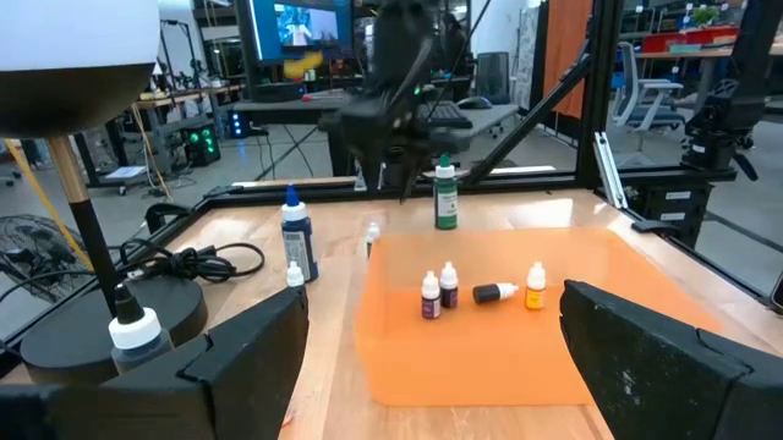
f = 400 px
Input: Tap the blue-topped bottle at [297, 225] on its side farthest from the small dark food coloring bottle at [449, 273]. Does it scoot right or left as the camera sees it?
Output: right
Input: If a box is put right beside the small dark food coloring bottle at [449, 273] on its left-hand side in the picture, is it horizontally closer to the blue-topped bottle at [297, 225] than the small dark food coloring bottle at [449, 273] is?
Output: yes
